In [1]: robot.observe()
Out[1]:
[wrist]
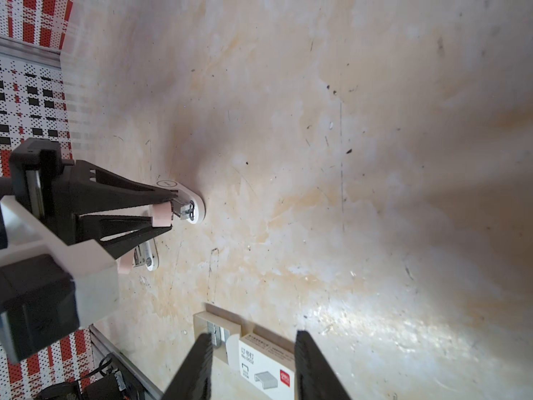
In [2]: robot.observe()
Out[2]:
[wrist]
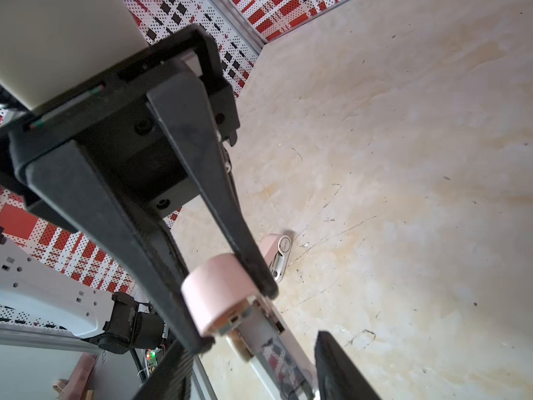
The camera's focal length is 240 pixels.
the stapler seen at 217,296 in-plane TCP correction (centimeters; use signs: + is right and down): -0.9, -3.5
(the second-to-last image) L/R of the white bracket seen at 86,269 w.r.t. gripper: left
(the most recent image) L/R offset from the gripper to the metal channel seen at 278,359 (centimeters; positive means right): 1.0
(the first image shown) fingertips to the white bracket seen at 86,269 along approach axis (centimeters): 2.6
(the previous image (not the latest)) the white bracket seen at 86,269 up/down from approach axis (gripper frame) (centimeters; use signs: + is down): -1.6
